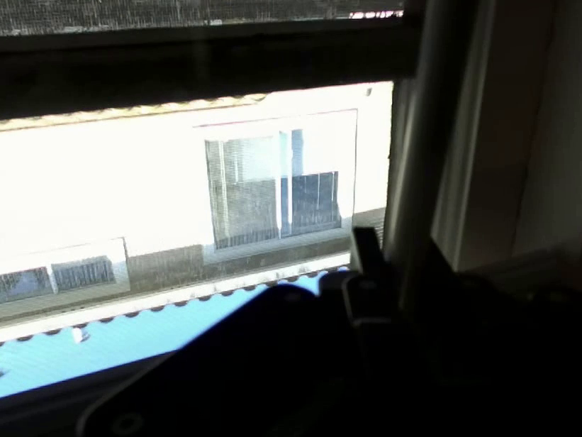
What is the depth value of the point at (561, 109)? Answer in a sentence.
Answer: Looking through the camera, the point at (561, 109) is about 0.261 m away.
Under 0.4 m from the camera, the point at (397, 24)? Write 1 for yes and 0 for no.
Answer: 1
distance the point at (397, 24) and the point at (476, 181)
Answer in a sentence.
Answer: A straight line from the point at (397, 24) to the point at (476, 181) would be 0.094 m long.
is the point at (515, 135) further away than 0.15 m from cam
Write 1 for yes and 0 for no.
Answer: 1
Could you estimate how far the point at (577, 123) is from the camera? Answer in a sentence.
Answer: The depth of the point at (577, 123) is 0.254 m.
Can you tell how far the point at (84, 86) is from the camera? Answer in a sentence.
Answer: The distance from the camera to the point at (84, 86) is 0.214 m.
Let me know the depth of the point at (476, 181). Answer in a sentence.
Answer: In camera coordinates, the point at (476, 181) has a depth of 0.280 m.
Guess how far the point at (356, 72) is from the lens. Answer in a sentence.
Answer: Measured from the camera, the point at (356, 72) is 0.262 m away.
